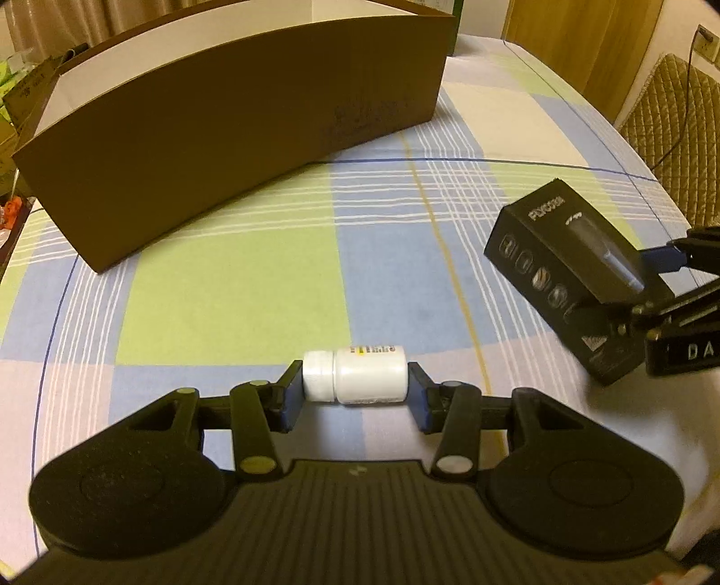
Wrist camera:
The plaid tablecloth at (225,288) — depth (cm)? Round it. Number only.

19

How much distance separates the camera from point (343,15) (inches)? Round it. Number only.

12

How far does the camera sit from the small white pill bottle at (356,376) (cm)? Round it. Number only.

14

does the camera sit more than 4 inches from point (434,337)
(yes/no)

yes

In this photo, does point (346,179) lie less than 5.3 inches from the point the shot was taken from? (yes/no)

no

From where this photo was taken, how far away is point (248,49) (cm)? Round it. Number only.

15

